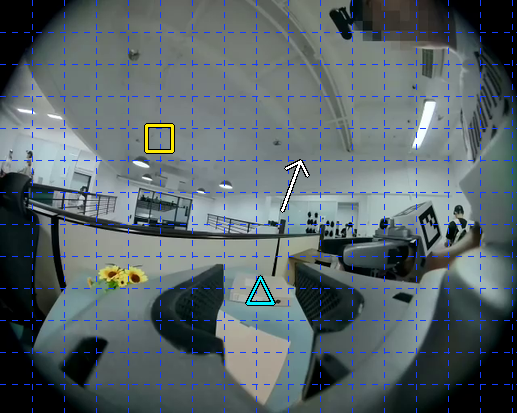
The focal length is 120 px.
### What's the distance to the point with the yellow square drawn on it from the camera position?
Looks like 3.43 m.

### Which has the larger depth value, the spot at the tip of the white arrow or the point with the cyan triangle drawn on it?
The more distant is the spot at the tip of the white arrow.

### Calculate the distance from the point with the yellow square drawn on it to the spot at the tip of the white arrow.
It comes to 5.18 m.

